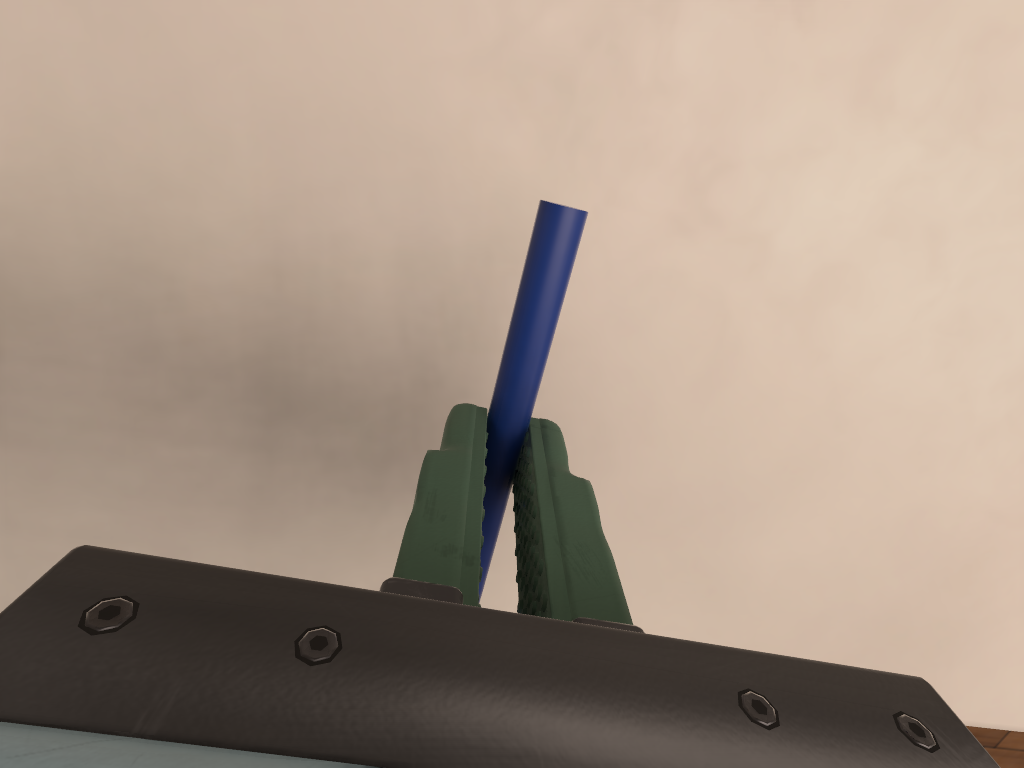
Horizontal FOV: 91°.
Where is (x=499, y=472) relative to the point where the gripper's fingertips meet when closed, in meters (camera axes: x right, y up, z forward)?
(0.000, -0.008, -0.009)

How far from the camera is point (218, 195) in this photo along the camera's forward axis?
19.3 centimetres

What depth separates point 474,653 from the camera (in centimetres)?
5.7

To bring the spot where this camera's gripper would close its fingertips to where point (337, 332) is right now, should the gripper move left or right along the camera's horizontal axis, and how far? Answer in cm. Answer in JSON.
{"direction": "left", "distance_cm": 7.1}

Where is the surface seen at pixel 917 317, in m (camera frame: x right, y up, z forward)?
(0.185, 0.030, 0.231)

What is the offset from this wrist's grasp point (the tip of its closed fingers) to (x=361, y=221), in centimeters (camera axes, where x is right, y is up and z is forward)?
(-5.6, 8.1, 4.8)

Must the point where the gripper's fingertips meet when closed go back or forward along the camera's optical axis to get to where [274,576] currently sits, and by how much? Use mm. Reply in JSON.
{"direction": "back", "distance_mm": 92}

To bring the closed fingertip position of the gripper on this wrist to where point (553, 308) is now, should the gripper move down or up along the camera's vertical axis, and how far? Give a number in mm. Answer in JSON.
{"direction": "up", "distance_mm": 36}

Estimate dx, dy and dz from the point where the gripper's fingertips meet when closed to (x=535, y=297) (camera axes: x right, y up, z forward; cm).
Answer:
(0.9, 3.8, -2.8)

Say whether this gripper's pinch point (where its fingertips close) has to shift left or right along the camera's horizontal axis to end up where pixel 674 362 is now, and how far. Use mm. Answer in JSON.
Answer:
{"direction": "right", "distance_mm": 78}

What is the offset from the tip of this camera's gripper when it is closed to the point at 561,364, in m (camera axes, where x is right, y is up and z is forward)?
(0.026, 0.026, 0.077)

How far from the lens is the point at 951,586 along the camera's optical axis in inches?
11.76

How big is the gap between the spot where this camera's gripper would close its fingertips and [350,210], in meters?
0.114

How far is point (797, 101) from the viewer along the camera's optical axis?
0.633 ft

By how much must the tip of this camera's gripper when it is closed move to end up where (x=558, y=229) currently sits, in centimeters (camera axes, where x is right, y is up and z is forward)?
(1.4, 5.3, -3.4)

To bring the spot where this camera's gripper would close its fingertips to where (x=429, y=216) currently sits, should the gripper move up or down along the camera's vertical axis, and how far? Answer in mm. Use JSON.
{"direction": "up", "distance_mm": 83}

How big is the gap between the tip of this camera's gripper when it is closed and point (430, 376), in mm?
85

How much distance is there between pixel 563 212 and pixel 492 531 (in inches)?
3.64
